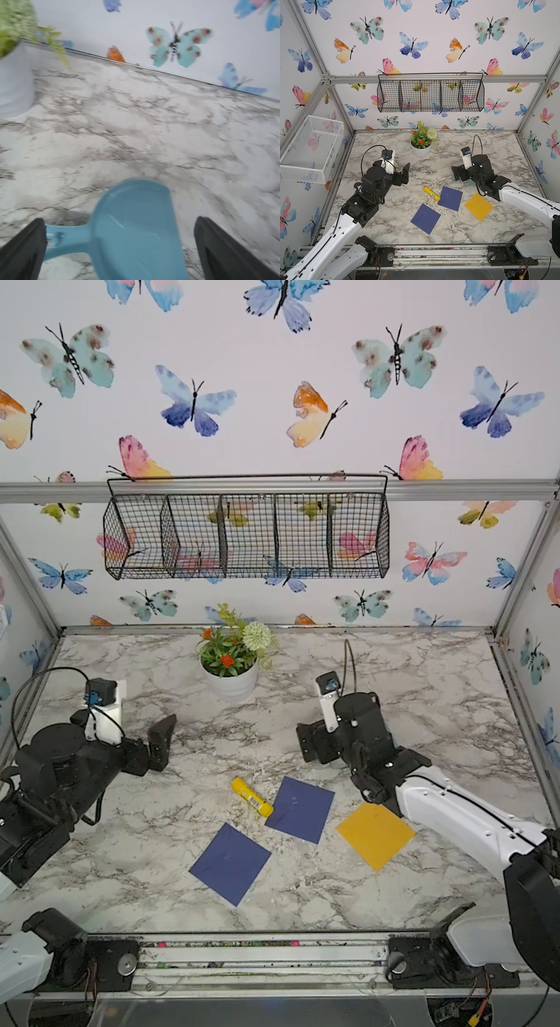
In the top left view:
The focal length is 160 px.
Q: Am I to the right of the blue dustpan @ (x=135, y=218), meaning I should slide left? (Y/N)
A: N
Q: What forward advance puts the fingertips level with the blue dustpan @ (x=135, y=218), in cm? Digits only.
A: 10.3
